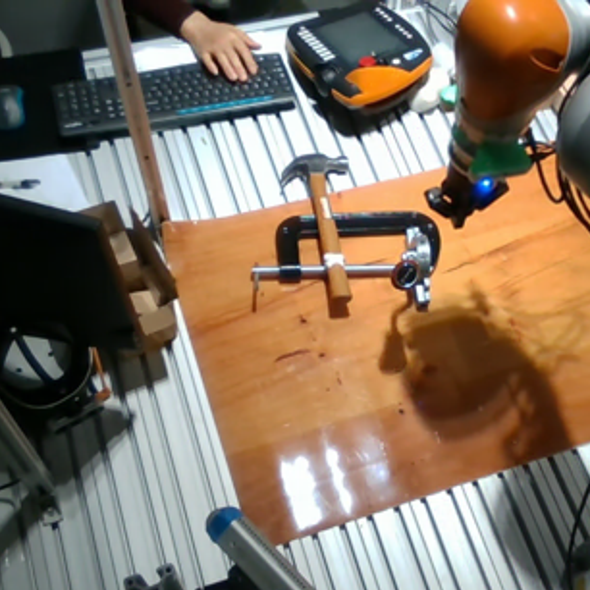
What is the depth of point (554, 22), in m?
0.945
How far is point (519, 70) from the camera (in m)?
0.947
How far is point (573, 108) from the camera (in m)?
0.873
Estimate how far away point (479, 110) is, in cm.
103.3
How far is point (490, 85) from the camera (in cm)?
97.4
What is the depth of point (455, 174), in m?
1.189
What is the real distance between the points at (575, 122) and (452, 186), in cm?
36.5
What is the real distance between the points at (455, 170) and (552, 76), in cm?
24.0
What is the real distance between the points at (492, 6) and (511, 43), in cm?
4.5
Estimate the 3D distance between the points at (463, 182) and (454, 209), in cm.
10.0
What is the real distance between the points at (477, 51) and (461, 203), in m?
0.322
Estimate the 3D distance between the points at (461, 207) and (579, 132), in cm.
40.7
